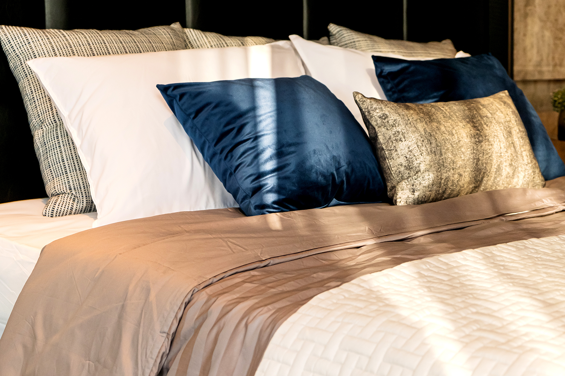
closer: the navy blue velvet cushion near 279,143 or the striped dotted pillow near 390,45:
navy blue velvet cushion
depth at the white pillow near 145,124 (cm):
190.2
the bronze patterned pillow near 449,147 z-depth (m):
1.938
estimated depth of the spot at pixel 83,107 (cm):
190.0
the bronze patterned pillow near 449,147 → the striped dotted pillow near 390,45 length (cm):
79.2
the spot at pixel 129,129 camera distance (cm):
188.4
